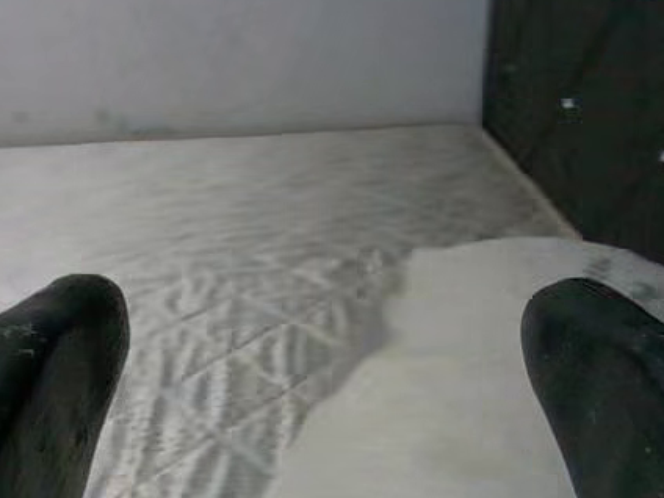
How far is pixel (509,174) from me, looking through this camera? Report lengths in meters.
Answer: Roughly 1.186 m.
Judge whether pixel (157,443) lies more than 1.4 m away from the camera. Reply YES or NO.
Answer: NO.
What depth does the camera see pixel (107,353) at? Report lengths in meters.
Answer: Roughly 0.094 m.
